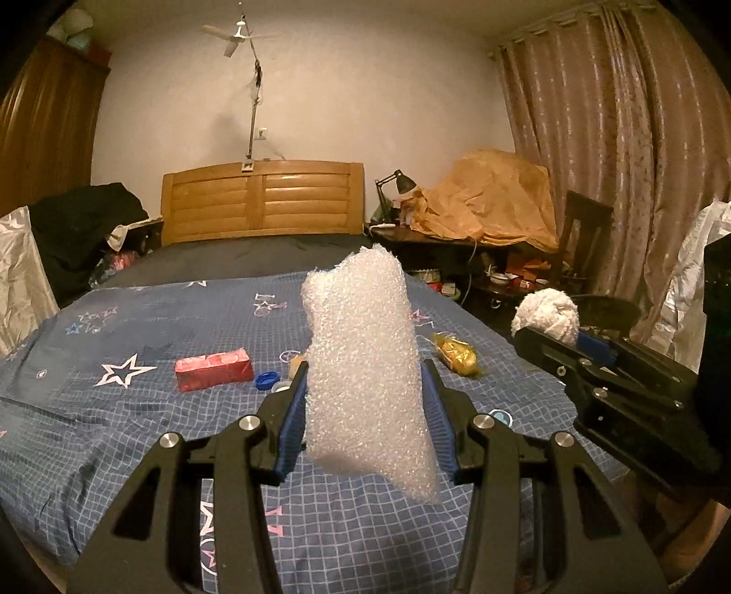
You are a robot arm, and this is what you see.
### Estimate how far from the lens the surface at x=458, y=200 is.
5.4 feet

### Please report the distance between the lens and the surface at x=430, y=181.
6.5 feet

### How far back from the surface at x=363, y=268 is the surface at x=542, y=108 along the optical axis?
3.9 feet

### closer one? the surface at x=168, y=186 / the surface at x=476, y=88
the surface at x=168, y=186

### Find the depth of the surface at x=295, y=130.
5.4 feet

